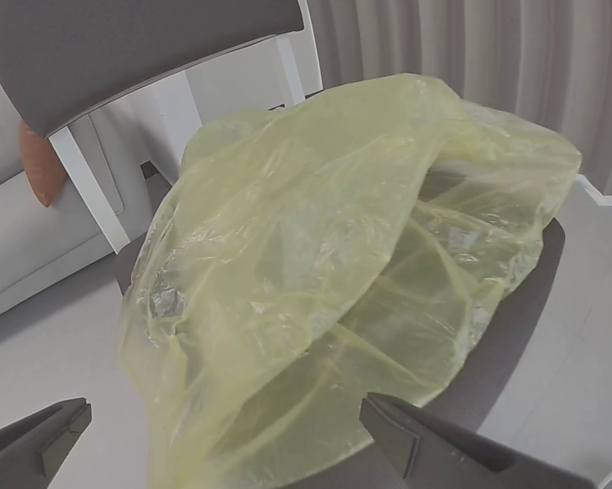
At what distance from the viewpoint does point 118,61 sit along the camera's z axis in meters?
0.25

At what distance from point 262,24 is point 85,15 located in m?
0.23

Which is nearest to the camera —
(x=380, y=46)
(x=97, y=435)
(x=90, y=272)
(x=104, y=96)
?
(x=104, y=96)

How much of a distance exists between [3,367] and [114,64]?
1102 mm

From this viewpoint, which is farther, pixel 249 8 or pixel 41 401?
pixel 41 401

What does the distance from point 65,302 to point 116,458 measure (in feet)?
2.22

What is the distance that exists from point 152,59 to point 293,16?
9.12 inches

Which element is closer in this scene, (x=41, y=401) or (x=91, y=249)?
(x=41, y=401)

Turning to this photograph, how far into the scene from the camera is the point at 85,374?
64.3 centimetres

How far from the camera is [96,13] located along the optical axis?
0.22 meters

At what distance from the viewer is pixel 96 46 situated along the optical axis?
23.2 cm

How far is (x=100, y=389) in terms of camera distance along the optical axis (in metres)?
0.61

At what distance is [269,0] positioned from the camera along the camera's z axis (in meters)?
0.35

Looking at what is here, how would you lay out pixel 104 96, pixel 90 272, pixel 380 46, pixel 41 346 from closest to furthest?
pixel 104 96 < pixel 41 346 < pixel 90 272 < pixel 380 46

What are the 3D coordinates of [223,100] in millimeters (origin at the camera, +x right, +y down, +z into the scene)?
(-448, -863, 1616)

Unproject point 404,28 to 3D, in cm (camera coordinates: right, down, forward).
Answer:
(54.7, -104.9, 131.1)

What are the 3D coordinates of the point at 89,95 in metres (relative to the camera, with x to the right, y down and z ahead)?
(-0.224, -0.170, 0.245)

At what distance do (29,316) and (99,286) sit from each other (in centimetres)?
33.9

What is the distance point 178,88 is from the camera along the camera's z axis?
79.7 cm

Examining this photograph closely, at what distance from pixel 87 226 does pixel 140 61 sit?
712 mm

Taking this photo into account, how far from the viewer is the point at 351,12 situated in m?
1.46

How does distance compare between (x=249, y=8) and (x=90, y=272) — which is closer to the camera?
(x=249, y=8)

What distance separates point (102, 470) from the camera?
45.2cm
